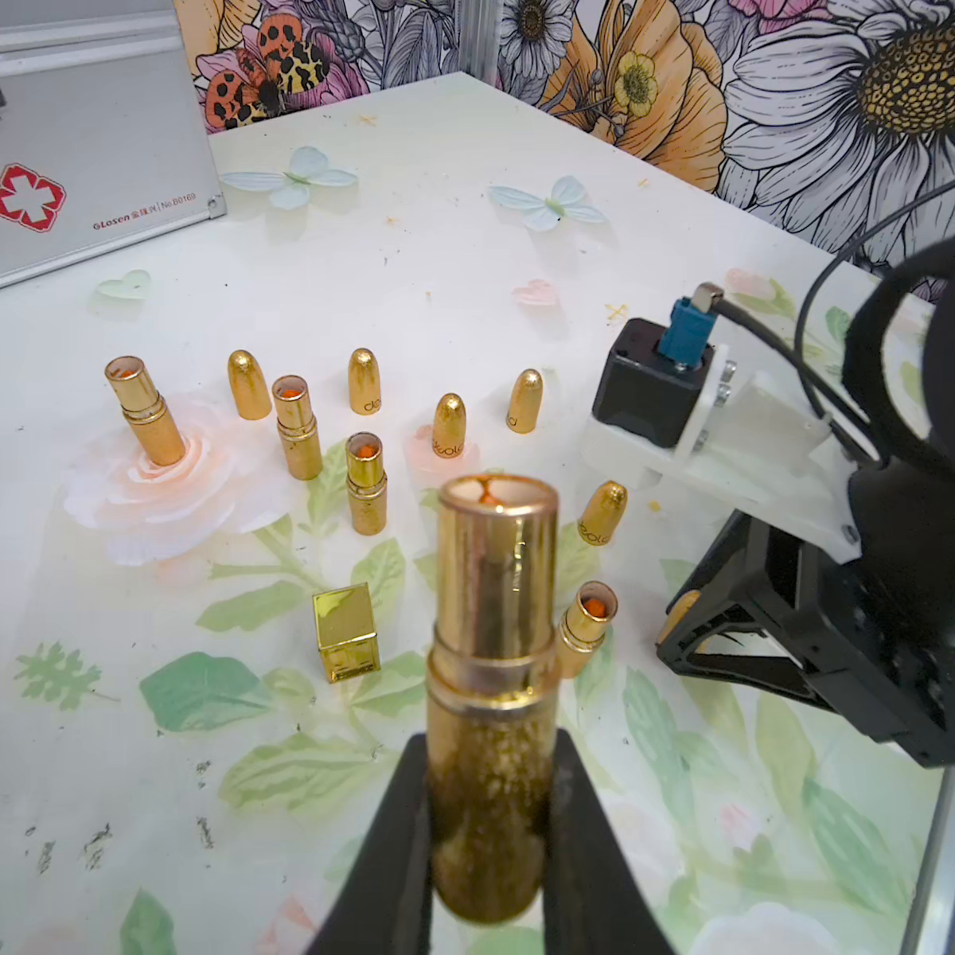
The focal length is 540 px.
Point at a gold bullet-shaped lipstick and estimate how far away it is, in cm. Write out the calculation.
Location: (146, 409)
Edges: (116, 358), (174, 463)
Size in pixels = sqrt((174 - 116)^2 + (463 - 358)^2) = 120 px
Actual size ≈ 6.0 cm
Depth = focal length * actual size / size in pixels = 540 * 6.0 / 120 = 27.0 cm
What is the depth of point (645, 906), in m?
0.061
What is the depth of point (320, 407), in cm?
33.8
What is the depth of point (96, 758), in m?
0.213
